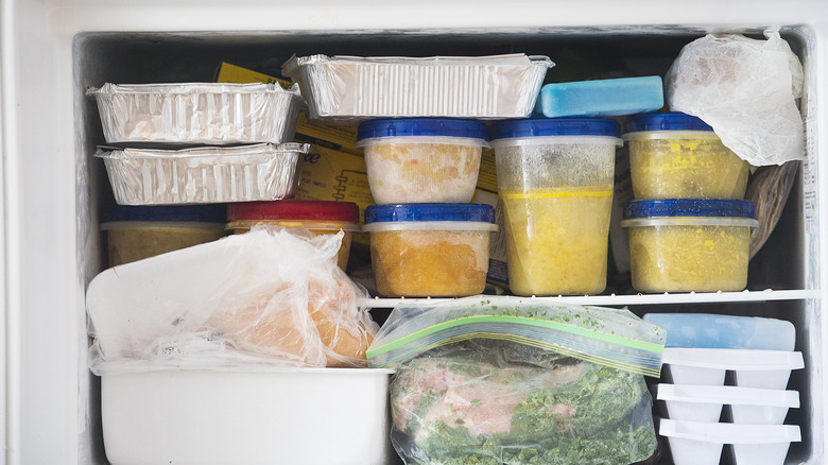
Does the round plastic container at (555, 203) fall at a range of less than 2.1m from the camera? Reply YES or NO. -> YES
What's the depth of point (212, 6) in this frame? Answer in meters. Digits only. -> 0.867
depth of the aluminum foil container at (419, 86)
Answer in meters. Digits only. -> 0.882
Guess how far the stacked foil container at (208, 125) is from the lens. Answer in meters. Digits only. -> 0.873
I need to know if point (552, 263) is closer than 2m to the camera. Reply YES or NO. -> YES
